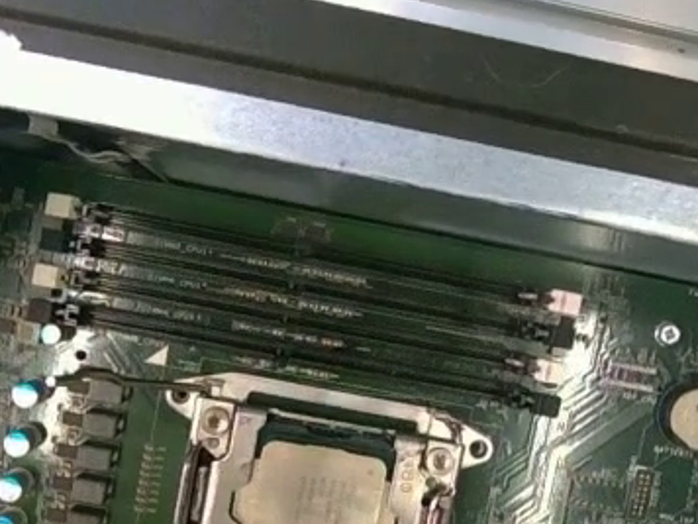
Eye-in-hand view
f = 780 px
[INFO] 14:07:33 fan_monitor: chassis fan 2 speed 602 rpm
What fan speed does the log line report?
602 rpm
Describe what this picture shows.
It shows the inside of a computer, with a row of long dark memory slots above a processor held in a metal frame.
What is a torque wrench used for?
It is used to tighten bolts or nuts to a set amount of torque.
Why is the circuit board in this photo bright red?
The circuit board is actually green, not red.
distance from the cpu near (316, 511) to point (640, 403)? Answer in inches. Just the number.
4.3
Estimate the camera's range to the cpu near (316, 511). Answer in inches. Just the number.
9.2
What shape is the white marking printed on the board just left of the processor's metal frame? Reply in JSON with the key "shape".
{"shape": "triangle"}
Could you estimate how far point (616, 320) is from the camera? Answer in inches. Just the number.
9.8
